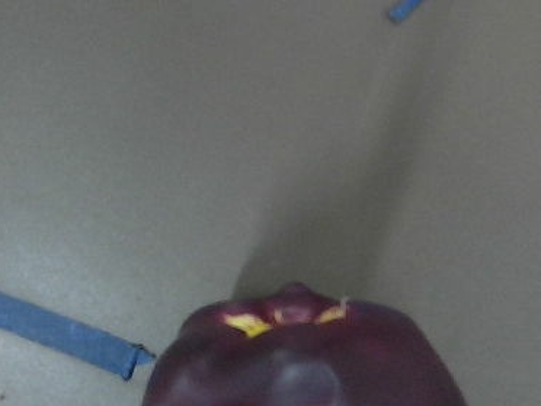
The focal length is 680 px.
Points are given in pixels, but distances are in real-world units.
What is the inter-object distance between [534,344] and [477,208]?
0.04 m

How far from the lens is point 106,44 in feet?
0.52

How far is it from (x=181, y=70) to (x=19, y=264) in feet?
0.21

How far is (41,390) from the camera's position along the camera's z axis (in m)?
0.18

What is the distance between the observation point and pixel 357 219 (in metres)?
0.16

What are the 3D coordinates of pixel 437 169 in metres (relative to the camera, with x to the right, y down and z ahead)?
(0.038, -0.007, 0.155)

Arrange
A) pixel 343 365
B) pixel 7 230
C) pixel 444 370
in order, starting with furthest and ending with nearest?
pixel 7 230, pixel 444 370, pixel 343 365

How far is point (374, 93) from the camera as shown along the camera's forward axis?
0.504 ft

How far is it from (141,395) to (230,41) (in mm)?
92

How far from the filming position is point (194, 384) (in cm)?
12.7

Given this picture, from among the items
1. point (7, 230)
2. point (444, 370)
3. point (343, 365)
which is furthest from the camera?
point (7, 230)

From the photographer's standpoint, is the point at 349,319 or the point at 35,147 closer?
the point at 349,319

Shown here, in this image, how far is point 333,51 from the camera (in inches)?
6.03

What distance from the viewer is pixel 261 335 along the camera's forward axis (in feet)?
0.43

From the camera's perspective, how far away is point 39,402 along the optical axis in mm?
178

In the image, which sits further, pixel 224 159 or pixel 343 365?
pixel 224 159

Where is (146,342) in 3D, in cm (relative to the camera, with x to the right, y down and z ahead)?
(-3.2, 3.6, 17.1)

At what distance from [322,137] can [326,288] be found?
36 mm

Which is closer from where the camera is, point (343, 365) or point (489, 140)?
point (343, 365)

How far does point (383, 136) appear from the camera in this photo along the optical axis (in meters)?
0.15

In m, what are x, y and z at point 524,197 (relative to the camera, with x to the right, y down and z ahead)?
(0.057, -0.001, 0.154)

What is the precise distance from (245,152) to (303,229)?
0.02 metres
